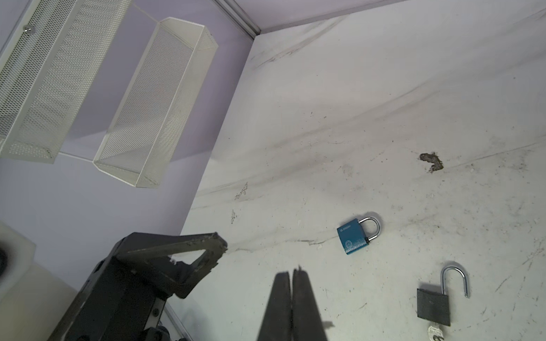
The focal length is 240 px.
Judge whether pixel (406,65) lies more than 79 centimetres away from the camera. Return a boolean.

false

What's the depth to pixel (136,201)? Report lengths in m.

around 0.601 metres

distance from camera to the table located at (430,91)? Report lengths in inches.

around 13.0 inches

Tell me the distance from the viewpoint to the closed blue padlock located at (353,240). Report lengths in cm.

around 33.9 centimetres

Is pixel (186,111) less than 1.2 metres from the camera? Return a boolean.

true

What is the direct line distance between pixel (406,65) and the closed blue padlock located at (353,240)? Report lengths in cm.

around 27.6 centimetres

